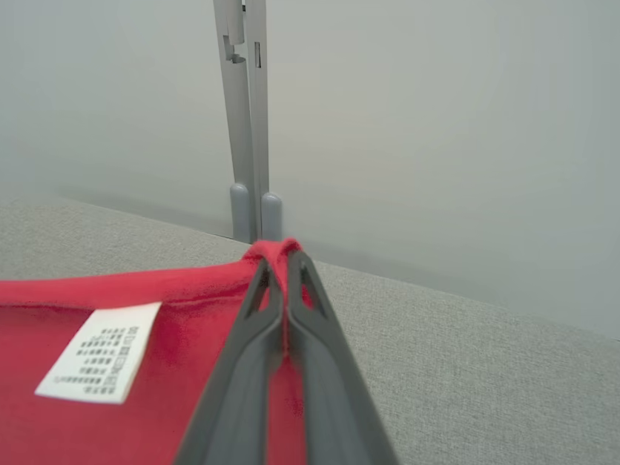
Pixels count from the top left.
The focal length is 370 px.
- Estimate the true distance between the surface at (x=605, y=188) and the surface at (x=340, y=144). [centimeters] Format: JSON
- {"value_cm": 36.5}
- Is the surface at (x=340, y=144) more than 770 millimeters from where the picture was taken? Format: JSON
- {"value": false}
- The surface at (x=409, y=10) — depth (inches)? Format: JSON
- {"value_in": 17.7}
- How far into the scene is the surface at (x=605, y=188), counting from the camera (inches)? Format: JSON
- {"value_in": 20.8}
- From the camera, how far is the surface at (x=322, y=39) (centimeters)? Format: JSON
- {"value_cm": 49.5}
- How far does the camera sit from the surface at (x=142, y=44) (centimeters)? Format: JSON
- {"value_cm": 57.0}
